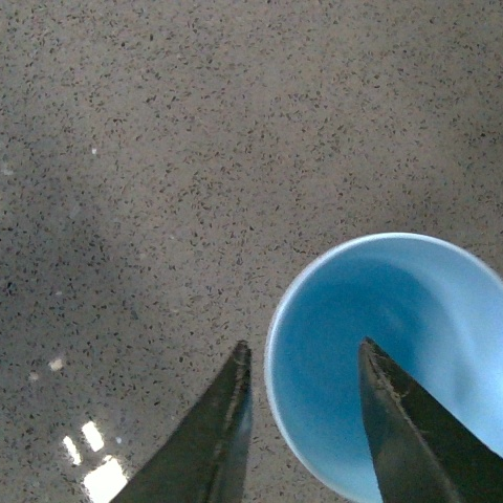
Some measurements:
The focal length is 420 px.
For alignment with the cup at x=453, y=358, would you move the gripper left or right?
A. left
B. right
B.
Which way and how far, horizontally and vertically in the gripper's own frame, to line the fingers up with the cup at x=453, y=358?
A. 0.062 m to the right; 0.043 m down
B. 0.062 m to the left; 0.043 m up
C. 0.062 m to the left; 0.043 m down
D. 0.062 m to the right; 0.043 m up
A.
